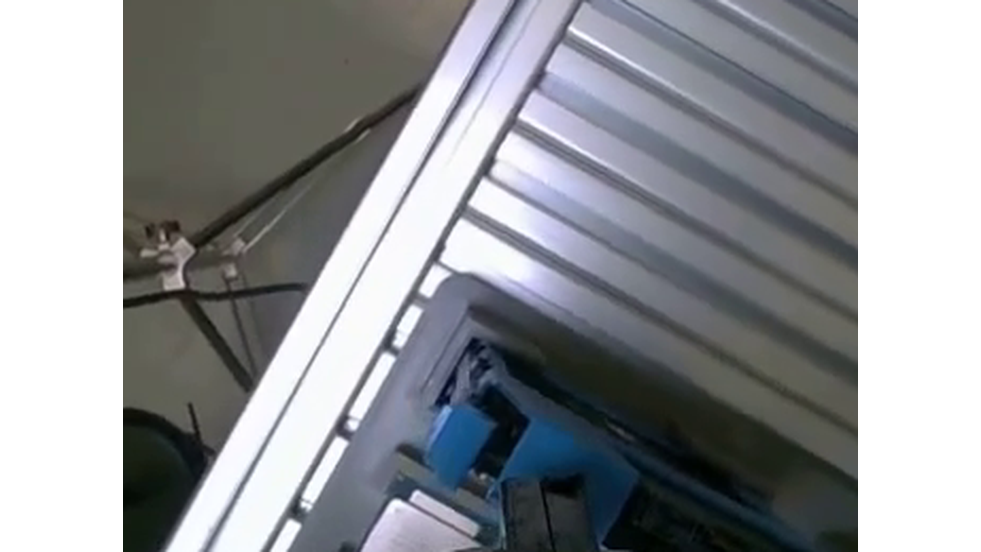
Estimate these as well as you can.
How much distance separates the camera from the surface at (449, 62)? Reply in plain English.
Roughly 0.335 m.
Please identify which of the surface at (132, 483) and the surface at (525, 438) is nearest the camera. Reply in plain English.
The surface at (525, 438) is the nearer one.
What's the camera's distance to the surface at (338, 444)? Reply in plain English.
About 0.340 m from the camera.
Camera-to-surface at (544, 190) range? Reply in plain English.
0.339 m, roughly.
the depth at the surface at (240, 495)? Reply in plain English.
The camera is 0.339 m from the surface at (240, 495).
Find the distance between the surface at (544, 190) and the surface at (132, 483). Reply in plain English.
I get 0.952 m.
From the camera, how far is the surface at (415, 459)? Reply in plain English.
0.327 m, roughly.
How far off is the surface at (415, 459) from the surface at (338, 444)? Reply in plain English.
approx 0.035 m
